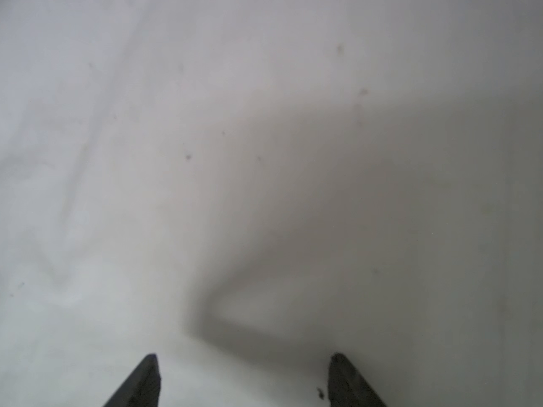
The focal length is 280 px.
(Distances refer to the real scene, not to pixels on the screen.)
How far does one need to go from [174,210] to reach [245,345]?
0.056 meters

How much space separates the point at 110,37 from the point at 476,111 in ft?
0.406

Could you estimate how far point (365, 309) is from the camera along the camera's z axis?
0.315 ft

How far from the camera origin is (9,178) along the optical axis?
0.393 feet

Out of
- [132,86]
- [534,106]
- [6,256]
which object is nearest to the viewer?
[534,106]

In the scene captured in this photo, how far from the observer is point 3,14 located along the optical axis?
114 millimetres

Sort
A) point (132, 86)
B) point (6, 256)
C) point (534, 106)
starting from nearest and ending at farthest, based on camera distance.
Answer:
point (534, 106) < point (132, 86) < point (6, 256)

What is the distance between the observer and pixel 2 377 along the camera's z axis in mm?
132

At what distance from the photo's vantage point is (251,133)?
9.8cm

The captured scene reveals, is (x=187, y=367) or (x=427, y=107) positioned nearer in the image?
(x=427, y=107)

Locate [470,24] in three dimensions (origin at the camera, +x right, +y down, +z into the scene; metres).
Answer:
(0.053, -0.045, 0.084)

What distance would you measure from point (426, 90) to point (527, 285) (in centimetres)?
5.9

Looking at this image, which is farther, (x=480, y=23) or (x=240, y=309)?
(x=240, y=309)

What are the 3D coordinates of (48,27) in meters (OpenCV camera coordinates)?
(-0.090, -0.067, 0.109)

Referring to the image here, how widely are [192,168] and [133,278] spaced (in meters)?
0.051

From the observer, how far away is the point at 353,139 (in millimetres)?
92

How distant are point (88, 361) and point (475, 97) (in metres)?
0.173

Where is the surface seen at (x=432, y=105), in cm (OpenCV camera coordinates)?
(4.6, -2.6, 8.7)

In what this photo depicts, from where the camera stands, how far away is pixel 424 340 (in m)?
0.093

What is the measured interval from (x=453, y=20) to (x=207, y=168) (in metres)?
0.082

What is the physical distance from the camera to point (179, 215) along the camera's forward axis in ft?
0.346

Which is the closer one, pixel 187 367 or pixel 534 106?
pixel 534 106

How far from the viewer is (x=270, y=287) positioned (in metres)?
0.102
